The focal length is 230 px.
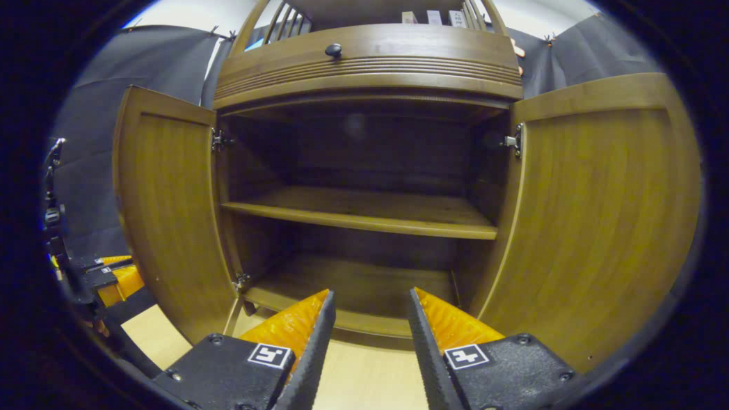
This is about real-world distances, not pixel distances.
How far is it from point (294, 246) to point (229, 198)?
37.5cm

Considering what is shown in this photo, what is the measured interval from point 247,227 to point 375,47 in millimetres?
493

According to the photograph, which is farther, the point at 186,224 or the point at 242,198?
the point at 242,198

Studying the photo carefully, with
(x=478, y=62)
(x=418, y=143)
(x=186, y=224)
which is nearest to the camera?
(x=478, y=62)

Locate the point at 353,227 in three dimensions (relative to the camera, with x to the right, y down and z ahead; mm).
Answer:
(-16, 38, 332)

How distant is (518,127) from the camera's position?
8.55 inches

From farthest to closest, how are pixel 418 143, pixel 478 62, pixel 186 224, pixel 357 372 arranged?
pixel 418 143
pixel 357 372
pixel 186 224
pixel 478 62

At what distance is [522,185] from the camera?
22.9 centimetres

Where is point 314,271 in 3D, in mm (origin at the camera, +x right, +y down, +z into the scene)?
(-153, 227, 631)

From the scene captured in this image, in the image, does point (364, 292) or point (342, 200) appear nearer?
point (342, 200)

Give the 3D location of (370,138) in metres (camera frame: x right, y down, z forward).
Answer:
(0.015, -0.200, 0.571)

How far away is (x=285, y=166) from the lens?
58.8 cm

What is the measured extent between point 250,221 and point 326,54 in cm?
43.4

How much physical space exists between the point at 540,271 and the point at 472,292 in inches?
8.96

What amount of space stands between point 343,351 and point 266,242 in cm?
38.7

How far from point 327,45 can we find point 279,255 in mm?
629

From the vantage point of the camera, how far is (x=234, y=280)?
431 millimetres

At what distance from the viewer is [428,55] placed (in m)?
0.234

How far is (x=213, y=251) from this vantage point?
368 millimetres

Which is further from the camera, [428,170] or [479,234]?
[428,170]

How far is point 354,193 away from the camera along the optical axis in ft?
1.709

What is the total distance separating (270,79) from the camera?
290 millimetres

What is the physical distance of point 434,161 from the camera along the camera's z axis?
549 mm
